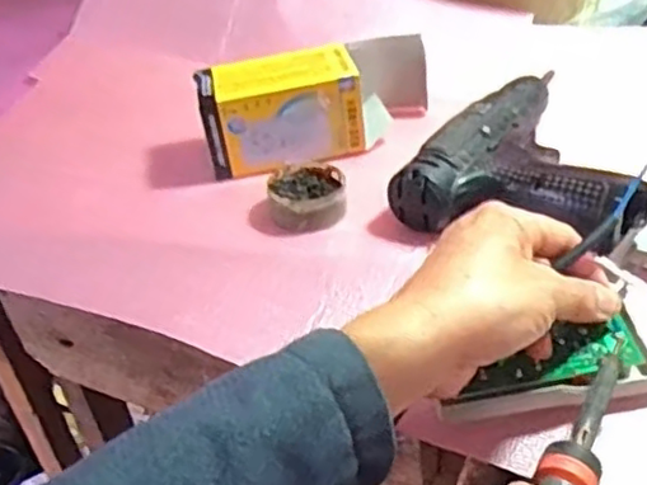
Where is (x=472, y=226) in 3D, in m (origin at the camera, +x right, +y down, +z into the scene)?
(0.072, -0.008, 0.378)

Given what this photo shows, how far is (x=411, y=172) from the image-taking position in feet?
1.63

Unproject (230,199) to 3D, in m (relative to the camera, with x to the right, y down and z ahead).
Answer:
(-0.068, -0.031, 0.575)

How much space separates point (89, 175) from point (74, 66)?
0.18 metres

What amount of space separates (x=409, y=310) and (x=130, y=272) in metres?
0.24

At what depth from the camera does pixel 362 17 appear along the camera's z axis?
0.72 meters

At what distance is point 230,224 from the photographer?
54.9 centimetres

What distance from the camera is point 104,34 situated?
2.477 feet

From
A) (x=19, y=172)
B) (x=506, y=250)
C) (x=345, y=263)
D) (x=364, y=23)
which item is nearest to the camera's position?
(x=506, y=250)

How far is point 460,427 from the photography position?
405mm

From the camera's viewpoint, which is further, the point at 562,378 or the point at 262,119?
the point at 262,119

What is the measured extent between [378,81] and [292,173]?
125mm

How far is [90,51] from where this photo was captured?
751 mm

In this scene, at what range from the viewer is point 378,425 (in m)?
0.32

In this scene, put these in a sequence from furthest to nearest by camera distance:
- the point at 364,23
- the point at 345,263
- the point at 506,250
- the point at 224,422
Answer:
the point at 364,23
the point at 345,263
the point at 506,250
the point at 224,422

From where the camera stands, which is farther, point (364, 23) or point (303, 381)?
point (364, 23)

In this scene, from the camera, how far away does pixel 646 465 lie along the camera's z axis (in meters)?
0.38

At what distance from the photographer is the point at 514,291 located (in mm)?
349

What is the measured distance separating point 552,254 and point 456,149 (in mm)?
135

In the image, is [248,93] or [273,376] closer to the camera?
[273,376]

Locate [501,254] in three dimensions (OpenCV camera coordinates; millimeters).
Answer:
(83, 6, 362)

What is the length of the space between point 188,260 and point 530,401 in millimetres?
239

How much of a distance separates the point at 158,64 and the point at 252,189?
8.48 inches
